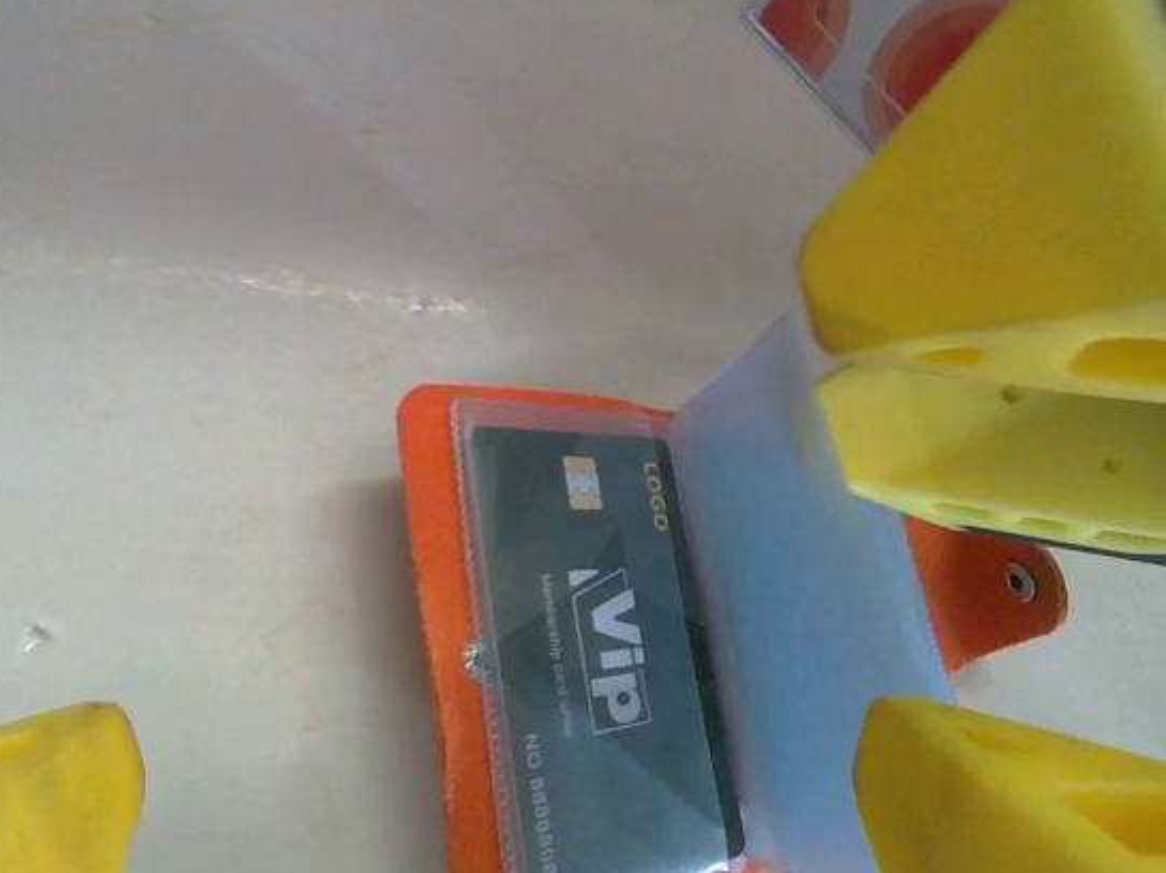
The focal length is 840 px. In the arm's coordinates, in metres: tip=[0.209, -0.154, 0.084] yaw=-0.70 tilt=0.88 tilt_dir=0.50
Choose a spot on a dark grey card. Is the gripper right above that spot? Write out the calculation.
Dark grey card: at (600, 668)
Where the gripper would land: (342, 743)
Offset right in the picture ~ 0.039 m
Offset up in the picture ~ 0.012 m
Picture right, in the arm's axes = (cos(yaw), sin(yaw)) = (cos(-0.70), sin(-0.70)) = (0.765, -0.644)
Picture up, in the arm's axes = (-sin(yaw), cos(yaw)) = (0.644, 0.765)
Move = offset right * picture right + offset up * picture up = 0.039 * (0.765, -0.644) + 0.012 * (0.644, 0.765) = (0.038, -0.016) m
Target = tip + move = (0.209, -0.154) + (0.038, -0.016) = (0.247, -0.170) m
Length of the move = sqrt(0.038**2 + (-0.016)**2) = 0.041 m
Lined up (within 0.02 m)? 0.041 >= 0.02, so no
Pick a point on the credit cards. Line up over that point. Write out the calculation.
Credit cards: at (865, 26)
Where the gripper would land: (342, 743)
Offset right in the picture ~ 0.145 m
Offset up in the picture ~ 0.202 m
Picture right, in the arm's axes = (cos(yaw), sin(yaw)) = (cos(-0.70), sin(-0.70)) = (0.765, -0.644)
Picture up, in the arm's axes = (-sin(yaw), cos(yaw)) = (0.644, 0.765)
Move = offset right * picture right + offset up * picture up = 0.145 * (0.765, -0.644) + 0.202 * (0.644, 0.765) = (0.241, 0.061) m
Target = tip + move = (0.209, -0.154) + (0.241, 0.061) = (0.450, -0.093) m
Length of the move = sqrt(0.241**2 + 0.061**2) = 0.249 m
Lined up before moving (within 0.02 m)? 0.249 >= 0.02, so no
